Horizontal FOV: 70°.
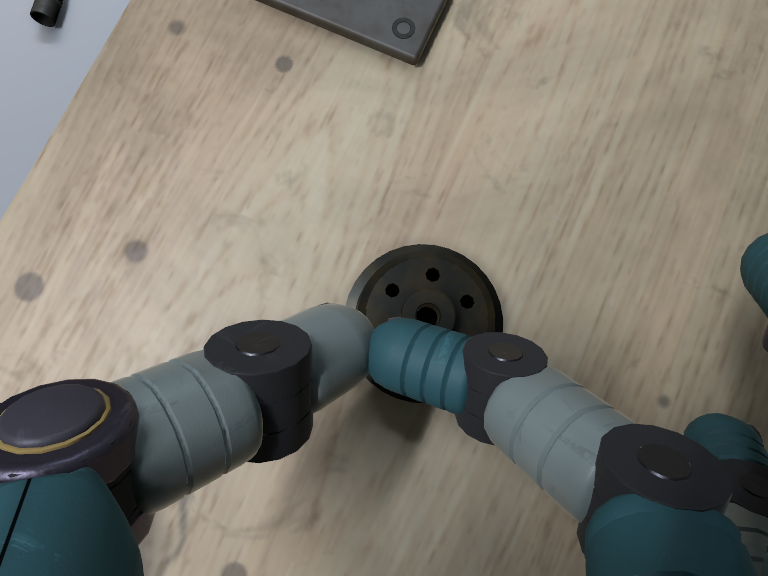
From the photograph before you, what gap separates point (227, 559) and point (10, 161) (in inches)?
51.03

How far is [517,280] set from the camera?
0.880 feet

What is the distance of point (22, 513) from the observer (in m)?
0.100

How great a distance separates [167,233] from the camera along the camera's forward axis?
0.887ft

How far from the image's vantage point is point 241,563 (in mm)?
245

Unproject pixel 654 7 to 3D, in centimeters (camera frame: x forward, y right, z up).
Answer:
(29.4, 14.4, 14.9)

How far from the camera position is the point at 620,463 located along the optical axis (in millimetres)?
125

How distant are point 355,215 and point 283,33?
106 mm

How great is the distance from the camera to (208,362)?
0.501 feet

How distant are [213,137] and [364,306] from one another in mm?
119

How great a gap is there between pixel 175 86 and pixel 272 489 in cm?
20.6

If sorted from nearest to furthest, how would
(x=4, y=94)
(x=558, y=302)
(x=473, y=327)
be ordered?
(x=473, y=327) < (x=558, y=302) < (x=4, y=94)

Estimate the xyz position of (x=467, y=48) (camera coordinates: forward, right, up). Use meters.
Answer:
(0.289, 0.044, 0.125)

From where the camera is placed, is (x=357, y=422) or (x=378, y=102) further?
(x=378, y=102)

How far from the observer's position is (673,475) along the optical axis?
0.400ft

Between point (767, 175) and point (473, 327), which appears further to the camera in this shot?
point (767, 175)

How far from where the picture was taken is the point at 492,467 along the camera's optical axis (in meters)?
0.253

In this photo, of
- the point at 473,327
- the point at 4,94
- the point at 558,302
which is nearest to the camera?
the point at 473,327

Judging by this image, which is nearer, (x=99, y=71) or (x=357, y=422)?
(x=357, y=422)

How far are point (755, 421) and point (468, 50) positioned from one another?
0.229m

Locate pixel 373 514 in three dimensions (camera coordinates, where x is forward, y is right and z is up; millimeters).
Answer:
(249, -5, -102)

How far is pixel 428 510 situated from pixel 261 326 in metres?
0.132

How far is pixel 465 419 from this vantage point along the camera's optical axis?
0.172 meters
